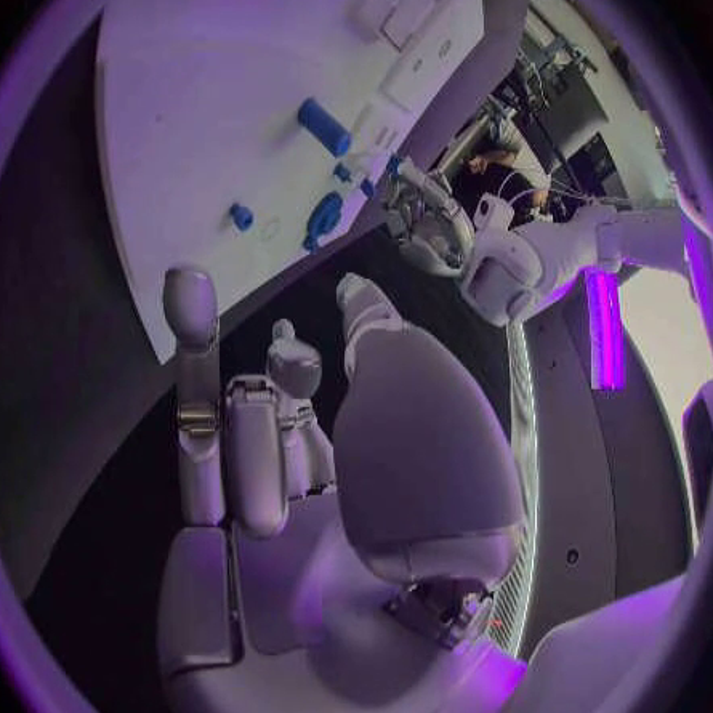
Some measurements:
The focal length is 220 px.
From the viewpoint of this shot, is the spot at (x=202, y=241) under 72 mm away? nope
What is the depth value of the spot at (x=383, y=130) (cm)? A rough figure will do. Approximately 21 cm.
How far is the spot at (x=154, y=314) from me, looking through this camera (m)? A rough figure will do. It's roughly 0.12 m from the lens.
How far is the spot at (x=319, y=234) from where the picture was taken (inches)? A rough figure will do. 11 in.
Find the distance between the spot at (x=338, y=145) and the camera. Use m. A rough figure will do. 0.11 m from the camera.
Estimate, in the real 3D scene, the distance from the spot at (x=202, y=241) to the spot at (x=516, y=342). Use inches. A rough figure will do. Looks like 112 in.
